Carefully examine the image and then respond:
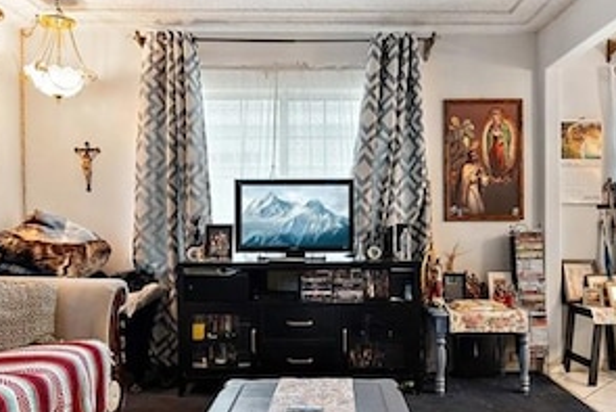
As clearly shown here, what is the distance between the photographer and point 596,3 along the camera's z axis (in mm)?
3678

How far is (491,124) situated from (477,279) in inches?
42.0

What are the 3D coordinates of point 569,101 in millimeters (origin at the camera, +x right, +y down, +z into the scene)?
(1816, -706, 4491)

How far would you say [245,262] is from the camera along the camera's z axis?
12.6 ft

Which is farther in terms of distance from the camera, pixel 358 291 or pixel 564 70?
pixel 564 70

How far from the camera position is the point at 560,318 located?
4.33 metres

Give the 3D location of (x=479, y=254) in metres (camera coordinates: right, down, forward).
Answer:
(1.19, 0.35, 4.37)

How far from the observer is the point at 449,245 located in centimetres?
436

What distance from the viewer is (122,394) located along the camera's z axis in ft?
9.90

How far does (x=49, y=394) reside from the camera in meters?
2.23

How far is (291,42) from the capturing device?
4.42 m

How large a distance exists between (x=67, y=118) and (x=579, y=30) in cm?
330

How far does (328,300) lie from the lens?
150 inches

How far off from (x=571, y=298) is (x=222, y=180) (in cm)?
253

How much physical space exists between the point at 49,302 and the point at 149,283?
118 cm

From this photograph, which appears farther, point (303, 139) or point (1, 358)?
point (303, 139)

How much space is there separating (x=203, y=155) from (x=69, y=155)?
950mm

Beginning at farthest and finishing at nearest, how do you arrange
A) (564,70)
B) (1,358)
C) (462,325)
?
(564,70)
(462,325)
(1,358)

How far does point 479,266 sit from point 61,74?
2.96 m

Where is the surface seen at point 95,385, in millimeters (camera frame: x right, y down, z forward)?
(-925, 784, 2640)

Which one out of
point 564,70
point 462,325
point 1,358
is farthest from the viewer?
point 564,70

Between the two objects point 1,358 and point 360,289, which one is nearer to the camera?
point 1,358

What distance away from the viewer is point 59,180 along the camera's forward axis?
430cm
